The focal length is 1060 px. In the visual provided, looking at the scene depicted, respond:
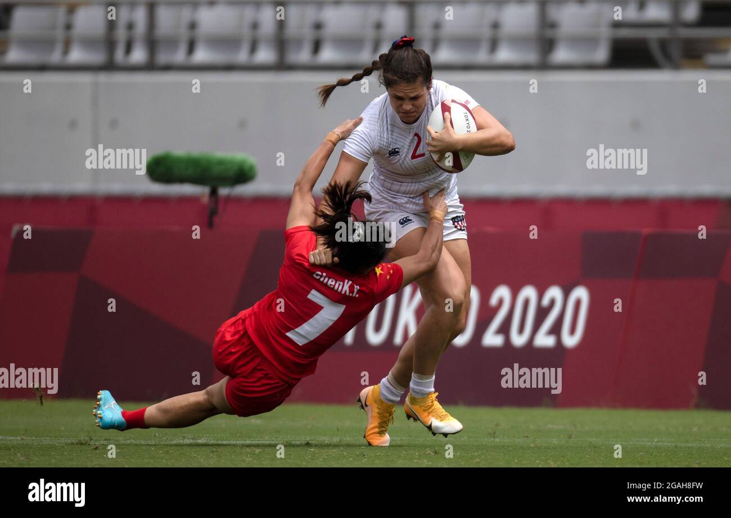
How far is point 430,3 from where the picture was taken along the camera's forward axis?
49.7 ft

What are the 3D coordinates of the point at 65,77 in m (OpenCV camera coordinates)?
(-4.27, -2.59, 15.11)

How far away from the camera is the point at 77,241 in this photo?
9.84m

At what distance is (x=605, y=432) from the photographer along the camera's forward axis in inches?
305

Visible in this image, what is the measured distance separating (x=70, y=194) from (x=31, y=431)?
23.8 ft

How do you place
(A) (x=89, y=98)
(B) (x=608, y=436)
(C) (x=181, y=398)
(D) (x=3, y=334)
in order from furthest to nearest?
1. (A) (x=89, y=98)
2. (D) (x=3, y=334)
3. (B) (x=608, y=436)
4. (C) (x=181, y=398)

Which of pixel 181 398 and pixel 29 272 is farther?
pixel 29 272

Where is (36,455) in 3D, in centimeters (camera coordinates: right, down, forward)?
(-177, 106, 571)

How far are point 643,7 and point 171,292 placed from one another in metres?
9.02

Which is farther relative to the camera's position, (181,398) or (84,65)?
(84,65)

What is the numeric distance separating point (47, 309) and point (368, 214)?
4.17 m

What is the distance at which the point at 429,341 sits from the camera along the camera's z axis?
6.54m

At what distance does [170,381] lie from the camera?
9.61m

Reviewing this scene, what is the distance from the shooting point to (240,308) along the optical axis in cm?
975

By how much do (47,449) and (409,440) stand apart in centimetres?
236

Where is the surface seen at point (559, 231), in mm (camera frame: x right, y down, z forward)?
(1817, -261, 9961)

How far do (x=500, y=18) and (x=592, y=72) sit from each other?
1.67 metres

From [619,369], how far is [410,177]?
3.98 m

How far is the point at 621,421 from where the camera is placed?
28.2 ft

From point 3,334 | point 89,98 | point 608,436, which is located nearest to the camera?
point 608,436

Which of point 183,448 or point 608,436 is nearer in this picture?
point 183,448

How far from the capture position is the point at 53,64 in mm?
15484

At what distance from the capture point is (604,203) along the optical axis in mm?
13391
